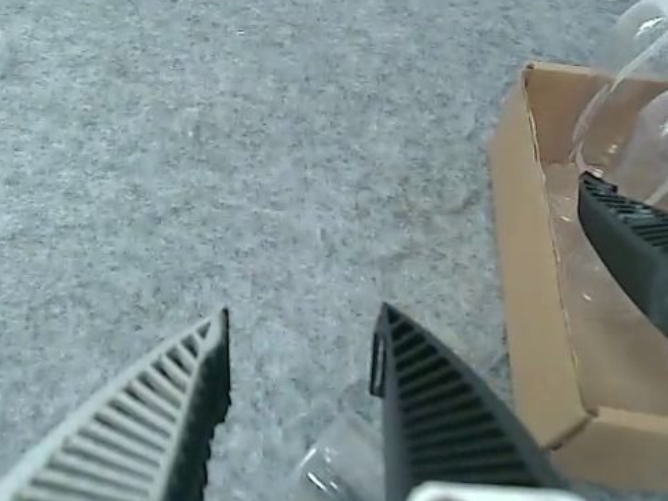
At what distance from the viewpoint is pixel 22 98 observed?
30.6 cm

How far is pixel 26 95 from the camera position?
307mm

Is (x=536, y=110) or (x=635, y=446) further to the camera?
(x=536, y=110)

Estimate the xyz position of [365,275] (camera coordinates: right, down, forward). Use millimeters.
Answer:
(13, 11, 263)

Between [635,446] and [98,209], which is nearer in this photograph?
[635,446]

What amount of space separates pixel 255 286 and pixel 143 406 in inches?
6.19

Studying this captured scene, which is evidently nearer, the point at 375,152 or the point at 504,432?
the point at 504,432

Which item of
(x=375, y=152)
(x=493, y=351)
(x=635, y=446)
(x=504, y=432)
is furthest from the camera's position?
(x=375, y=152)

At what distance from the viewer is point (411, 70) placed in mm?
343

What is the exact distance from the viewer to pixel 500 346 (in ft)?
0.820

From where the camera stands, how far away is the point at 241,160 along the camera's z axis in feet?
0.964

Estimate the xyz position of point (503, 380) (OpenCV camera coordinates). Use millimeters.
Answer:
(64, 49, 242)

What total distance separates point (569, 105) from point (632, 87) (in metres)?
0.058

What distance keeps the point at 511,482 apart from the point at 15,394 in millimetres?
197

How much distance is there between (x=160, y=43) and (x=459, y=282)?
21.2 centimetres

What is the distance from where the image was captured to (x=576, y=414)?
18.4 cm

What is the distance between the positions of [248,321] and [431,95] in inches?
6.50

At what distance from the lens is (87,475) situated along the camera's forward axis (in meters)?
0.083

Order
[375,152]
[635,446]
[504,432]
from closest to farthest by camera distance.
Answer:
[504,432]
[635,446]
[375,152]

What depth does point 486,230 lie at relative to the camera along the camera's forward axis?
283 mm

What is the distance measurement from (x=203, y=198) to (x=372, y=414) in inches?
4.78

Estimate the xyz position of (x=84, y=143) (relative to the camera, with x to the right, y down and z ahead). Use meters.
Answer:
(-0.120, -0.051, 0.291)

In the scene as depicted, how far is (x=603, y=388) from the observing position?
24.3 centimetres
